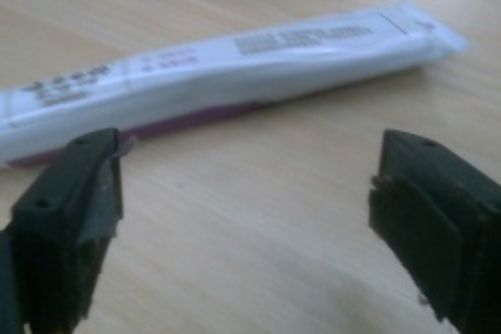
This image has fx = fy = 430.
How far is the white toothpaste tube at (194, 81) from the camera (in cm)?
16.2
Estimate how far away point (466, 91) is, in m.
0.167
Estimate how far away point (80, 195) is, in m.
0.074
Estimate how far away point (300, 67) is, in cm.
15.6
